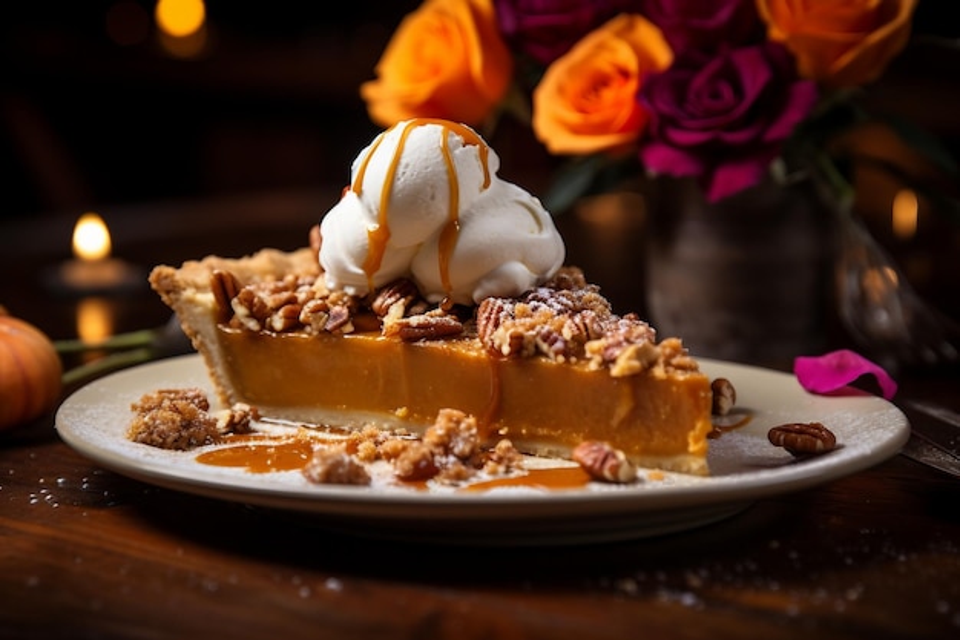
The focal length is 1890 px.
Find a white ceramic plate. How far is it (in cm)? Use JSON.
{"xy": [505, 508], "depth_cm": 41.6}
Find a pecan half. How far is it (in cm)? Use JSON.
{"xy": [424, 327], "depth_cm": 51.7}
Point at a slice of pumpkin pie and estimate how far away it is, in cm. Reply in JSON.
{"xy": [440, 318], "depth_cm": 51.8}
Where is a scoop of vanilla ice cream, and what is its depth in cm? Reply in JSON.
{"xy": [424, 215], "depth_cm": 51.7}
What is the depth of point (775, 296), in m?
0.629
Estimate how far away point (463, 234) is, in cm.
52.0
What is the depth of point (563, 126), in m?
0.608
